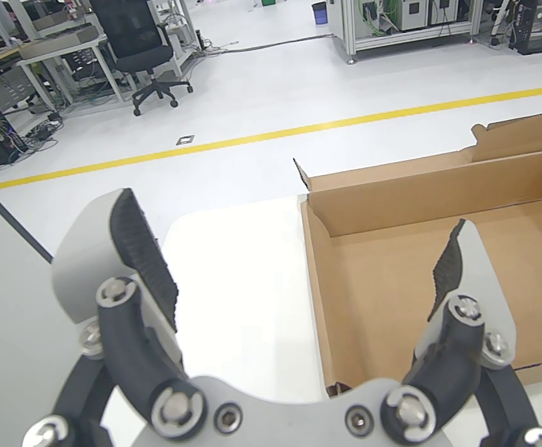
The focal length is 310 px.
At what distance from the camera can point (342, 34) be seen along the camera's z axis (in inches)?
110.62

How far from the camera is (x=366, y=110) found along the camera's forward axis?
2096 millimetres

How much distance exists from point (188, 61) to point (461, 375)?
4.47 m

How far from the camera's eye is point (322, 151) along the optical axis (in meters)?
1.85

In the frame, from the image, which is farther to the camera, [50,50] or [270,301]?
[50,50]

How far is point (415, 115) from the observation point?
1919 mm

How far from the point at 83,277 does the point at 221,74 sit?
11.866ft

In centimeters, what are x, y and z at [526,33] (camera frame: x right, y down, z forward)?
(211.3, -156.9, 221.6)

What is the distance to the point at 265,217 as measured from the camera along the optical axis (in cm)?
47.6

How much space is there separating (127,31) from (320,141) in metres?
2.18

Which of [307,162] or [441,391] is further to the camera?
[307,162]

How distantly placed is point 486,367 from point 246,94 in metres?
2.95

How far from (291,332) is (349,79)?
2664mm

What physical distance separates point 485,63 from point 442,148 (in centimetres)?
135.2

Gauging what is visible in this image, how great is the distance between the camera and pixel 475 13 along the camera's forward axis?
2594 millimetres

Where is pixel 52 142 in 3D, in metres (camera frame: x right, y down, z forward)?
(-2.034, -0.752, 2.888)

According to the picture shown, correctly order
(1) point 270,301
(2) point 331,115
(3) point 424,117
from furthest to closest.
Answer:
(2) point 331,115
(3) point 424,117
(1) point 270,301

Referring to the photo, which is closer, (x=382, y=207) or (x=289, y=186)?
(x=382, y=207)

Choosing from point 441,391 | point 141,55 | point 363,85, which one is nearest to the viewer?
point 441,391

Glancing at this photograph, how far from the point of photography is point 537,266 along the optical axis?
0.998 feet

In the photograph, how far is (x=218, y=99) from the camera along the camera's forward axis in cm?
279.5

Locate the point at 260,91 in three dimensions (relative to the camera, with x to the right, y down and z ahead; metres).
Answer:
(-0.095, -1.193, 2.725)

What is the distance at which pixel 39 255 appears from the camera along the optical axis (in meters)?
0.55
